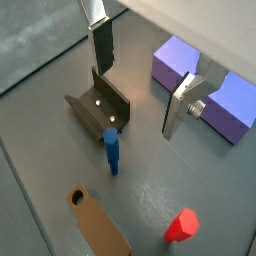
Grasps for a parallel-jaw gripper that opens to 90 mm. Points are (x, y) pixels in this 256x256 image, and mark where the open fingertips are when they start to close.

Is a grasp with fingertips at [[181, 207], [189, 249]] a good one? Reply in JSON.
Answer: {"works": true}

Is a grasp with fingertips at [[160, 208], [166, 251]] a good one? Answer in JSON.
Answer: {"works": false, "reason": "slips"}

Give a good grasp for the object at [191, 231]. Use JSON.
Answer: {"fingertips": [[171, 205], [190, 251]]}

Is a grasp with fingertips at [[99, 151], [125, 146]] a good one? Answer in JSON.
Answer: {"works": true}

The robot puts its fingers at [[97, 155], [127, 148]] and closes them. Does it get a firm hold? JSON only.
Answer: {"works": true}

